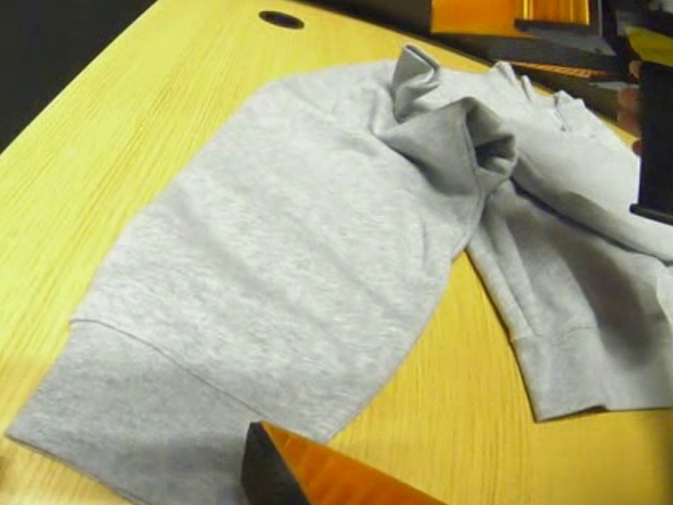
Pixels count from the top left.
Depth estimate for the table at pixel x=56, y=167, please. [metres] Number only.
0.237
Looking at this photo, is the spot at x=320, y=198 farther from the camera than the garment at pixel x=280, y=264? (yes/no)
Yes
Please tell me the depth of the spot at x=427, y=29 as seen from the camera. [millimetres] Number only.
633
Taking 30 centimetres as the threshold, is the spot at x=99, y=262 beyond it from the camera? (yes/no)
No
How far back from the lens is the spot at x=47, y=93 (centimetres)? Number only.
56.2
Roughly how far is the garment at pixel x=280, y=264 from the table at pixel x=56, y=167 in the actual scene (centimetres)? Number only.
13.3
